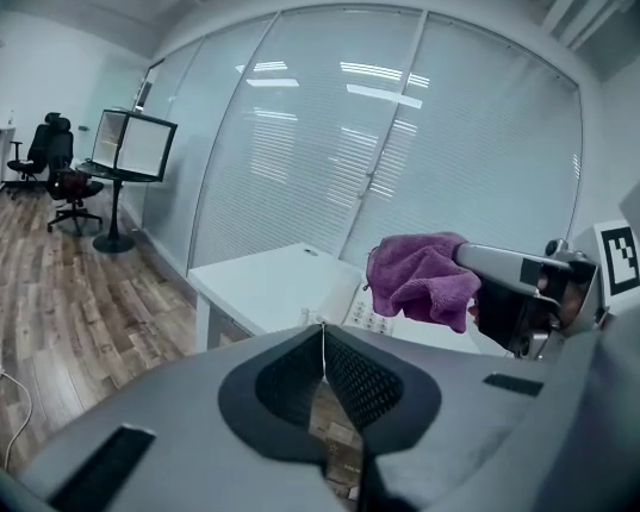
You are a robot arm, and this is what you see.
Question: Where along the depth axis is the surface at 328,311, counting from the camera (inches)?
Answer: It's about 13.5 in away.

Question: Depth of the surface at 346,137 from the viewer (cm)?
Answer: The depth is 74.8 cm.

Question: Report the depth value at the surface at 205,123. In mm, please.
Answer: About 1026 mm.

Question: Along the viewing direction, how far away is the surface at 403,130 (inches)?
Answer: Maybe 26.1 in.

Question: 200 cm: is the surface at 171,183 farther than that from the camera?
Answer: no

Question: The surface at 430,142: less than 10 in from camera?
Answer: no

